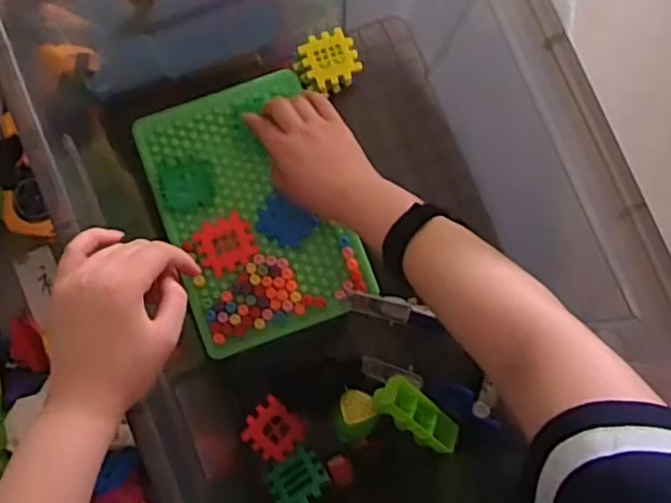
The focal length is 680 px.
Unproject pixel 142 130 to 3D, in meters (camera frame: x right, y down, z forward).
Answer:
(-0.189, -0.118, 0.662)

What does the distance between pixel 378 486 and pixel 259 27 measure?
454 mm

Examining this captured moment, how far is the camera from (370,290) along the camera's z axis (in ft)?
2.061

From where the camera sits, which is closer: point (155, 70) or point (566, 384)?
point (566, 384)

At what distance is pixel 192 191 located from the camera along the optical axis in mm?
651

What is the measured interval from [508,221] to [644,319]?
22.5 cm

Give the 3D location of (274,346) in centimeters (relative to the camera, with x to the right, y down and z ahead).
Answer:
(-5.9, 9.2, 65.3)

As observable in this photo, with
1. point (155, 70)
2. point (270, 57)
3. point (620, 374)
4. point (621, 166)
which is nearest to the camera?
point (620, 374)

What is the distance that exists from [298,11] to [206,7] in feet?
0.300

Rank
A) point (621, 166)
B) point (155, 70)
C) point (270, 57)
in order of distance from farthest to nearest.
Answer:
point (270, 57), point (155, 70), point (621, 166)

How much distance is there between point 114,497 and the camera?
0.610 meters

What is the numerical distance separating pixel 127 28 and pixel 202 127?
4.98 inches

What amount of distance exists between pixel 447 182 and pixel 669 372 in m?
0.281

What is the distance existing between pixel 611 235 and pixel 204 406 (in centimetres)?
38.6

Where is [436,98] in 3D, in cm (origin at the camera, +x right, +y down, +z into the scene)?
(10.4, -15.7, 69.7)

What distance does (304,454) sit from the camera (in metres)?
0.628

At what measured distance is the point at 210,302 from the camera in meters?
0.636

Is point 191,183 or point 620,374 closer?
point 620,374

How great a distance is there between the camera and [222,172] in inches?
25.82

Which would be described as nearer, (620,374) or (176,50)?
(620,374)

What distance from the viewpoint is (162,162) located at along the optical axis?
0.653m

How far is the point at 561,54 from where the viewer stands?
18.74 inches

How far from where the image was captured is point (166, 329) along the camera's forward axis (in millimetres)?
422
